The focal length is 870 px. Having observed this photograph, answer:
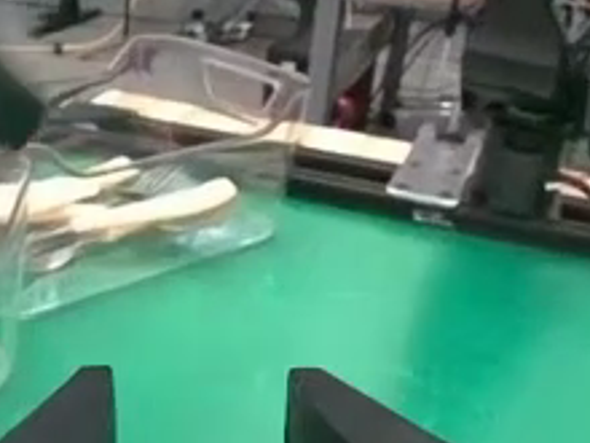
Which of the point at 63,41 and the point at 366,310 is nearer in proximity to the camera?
the point at 366,310

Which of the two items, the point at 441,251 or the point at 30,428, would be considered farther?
the point at 441,251

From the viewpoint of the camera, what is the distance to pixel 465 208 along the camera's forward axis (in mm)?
650

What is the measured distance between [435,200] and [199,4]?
13.519 ft

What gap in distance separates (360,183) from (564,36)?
171mm

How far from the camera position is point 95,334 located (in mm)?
462

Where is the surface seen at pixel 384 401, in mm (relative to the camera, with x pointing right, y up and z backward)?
(42, -90, -446)

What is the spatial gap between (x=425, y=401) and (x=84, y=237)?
0.229 m

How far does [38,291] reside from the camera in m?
0.488

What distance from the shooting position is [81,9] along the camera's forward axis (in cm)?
451.1

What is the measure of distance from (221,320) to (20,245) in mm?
133

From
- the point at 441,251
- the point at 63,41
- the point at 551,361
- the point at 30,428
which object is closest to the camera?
the point at 30,428

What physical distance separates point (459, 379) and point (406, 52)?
8.077 feet

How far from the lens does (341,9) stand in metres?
1.941

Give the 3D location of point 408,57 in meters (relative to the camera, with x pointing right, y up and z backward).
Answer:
(0.342, 0.516, -2.894)

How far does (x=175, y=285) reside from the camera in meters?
0.525

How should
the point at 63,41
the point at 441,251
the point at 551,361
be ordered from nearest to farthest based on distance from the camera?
1. the point at 551,361
2. the point at 441,251
3. the point at 63,41

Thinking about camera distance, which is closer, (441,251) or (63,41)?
(441,251)

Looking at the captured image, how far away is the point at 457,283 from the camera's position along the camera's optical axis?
57.5cm

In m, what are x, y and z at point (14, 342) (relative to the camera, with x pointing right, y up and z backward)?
(-0.148, -0.064, -0.442)

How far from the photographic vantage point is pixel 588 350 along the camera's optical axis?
1.700ft

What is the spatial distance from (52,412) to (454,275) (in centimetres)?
51.1

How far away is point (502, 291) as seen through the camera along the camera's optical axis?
0.571m
